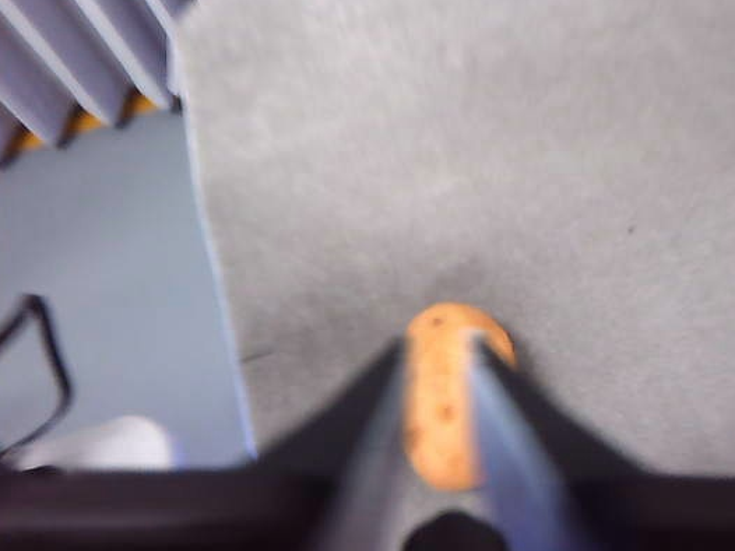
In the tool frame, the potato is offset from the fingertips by 0.1 inches left, 4.3 inches down and 5.5 inches forward.
